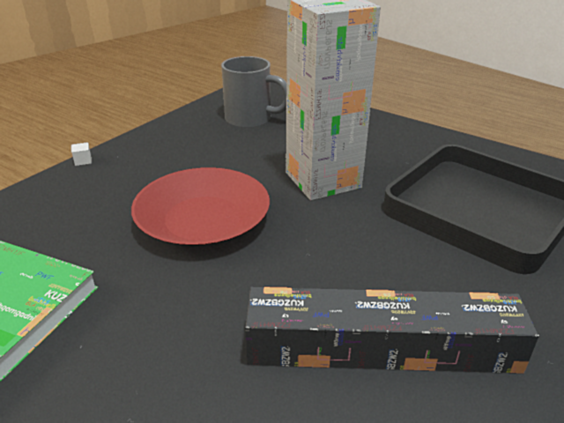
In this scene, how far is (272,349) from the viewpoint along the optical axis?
40.6 cm

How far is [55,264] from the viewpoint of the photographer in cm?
48.7

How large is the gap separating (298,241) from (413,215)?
4.95 inches

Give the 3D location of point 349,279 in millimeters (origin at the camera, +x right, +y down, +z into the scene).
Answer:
(64, 65, 500)

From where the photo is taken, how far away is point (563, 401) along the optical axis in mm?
391

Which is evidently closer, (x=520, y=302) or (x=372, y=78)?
(x=520, y=302)

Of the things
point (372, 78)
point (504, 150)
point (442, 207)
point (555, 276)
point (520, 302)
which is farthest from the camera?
point (504, 150)

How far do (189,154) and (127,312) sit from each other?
288 mm

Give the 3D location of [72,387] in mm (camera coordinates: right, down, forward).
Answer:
(-158, 133, 401)

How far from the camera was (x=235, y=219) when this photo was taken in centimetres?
57.3

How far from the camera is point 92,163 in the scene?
682 mm

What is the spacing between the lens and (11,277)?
473mm

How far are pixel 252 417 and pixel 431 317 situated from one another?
15.2 centimetres

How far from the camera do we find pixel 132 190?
0.628 meters

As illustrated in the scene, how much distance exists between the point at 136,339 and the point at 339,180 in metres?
0.293

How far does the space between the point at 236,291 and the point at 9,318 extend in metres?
0.189

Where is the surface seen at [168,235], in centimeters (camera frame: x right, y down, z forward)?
(-11.6, 2.5, 54.1)

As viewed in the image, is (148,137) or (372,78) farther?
(148,137)

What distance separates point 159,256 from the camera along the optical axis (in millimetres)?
528

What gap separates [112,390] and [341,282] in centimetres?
22.0

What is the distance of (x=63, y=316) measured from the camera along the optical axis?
45.8cm

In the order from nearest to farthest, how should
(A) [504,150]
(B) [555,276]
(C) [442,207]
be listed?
(B) [555,276] → (C) [442,207] → (A) [504,150]

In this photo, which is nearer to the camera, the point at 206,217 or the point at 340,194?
the point at 206,217
